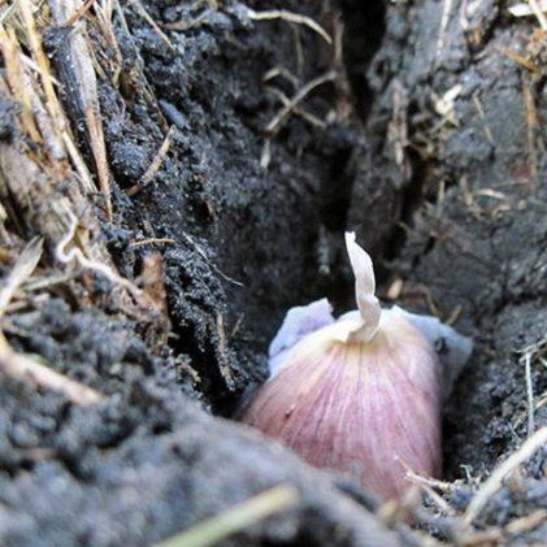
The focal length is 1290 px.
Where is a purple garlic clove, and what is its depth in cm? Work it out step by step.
Pixel: (360, 386)
Edge pixels: (347, 233), (404, 490)
Apparent size = sqrt((404 - 347)^2 + (490 - 233)^2) = 263 px
True size ≈ 3.1 cm
Depth = focal length * true size / apparent size = 1290 * 3.1 / 263 = 15.2 cm
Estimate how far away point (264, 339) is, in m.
0.168
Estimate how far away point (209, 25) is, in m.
0.168
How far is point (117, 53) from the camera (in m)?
0.150
